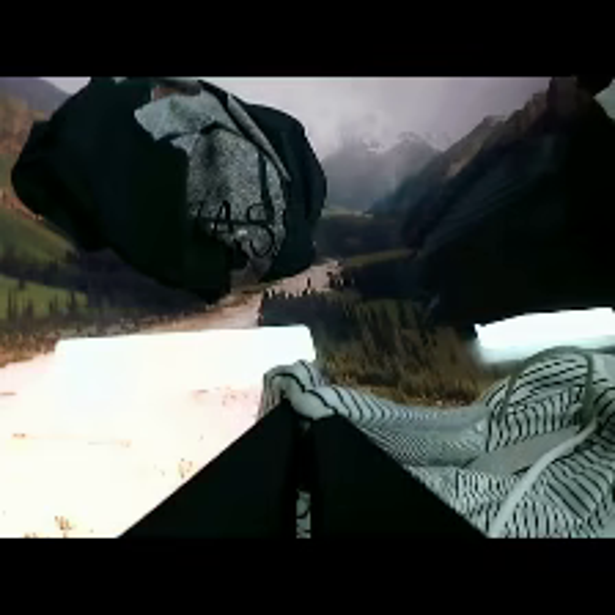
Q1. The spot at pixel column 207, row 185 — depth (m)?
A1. 0.585 m

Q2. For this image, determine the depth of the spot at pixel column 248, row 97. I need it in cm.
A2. 79.2 cm

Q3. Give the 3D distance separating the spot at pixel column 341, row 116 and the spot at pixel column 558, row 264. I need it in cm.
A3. 35.0 cm

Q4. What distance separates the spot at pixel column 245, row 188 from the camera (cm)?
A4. 59.7 cm

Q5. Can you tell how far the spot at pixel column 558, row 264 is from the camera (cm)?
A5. 88.3 cm

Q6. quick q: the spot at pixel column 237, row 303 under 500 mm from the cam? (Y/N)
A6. N

